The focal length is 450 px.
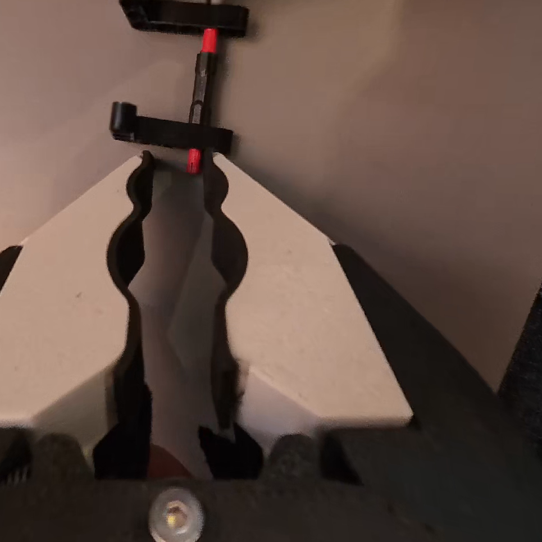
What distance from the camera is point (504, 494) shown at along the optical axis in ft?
0.218

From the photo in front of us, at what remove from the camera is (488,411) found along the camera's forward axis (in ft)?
0.247

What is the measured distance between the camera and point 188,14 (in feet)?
0.442

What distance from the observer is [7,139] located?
0.135 m

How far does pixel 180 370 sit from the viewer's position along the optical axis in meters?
0.155

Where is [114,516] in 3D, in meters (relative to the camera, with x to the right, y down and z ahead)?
(-0.018, 0.026, 0.051)

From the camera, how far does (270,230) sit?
3.95 inches

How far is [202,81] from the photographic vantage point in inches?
5.48

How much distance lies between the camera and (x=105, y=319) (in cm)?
7.5

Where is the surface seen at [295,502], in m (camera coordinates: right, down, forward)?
(0.001, 0.025, 0.056)

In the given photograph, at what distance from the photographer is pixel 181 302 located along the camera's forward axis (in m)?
0.152

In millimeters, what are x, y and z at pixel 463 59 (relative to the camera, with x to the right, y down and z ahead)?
(63, -74, 163)
